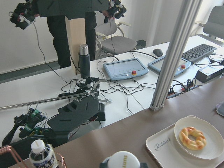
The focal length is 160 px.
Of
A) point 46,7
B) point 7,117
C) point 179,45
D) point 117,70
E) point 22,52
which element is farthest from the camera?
point 22,52

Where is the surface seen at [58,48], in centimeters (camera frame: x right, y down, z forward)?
(-46.6, -31.9, 140.8)

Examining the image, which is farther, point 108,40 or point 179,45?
point 108,40

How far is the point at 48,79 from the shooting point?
46.32 inches

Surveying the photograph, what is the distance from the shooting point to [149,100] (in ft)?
3.370

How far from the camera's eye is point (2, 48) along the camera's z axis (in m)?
1.999

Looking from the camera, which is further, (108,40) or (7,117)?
(108,40)

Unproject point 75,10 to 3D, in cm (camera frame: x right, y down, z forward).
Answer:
(-19.4, -39.7, 86.0)

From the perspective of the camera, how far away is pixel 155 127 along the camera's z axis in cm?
74.4

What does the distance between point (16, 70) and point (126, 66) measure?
5.671ft

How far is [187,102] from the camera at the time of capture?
86.8cm

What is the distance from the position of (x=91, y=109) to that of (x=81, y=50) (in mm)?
433

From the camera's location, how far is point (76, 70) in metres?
1.192

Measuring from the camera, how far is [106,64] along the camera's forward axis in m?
1.292

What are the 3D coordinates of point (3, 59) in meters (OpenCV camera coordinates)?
(-1.390, -0.326, 2.064)

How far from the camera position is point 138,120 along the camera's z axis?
2.532 feet

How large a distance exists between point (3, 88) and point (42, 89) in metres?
0.264

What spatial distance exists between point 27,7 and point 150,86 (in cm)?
85.6

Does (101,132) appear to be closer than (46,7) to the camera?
Yes

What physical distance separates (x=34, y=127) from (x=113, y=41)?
188.6 centimetres

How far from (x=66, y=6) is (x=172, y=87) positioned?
0.810 meters

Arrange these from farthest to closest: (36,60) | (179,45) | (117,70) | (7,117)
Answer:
(36,60) → (117,70) → (7,117) → (179,45)

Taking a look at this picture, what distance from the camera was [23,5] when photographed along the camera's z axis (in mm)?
780
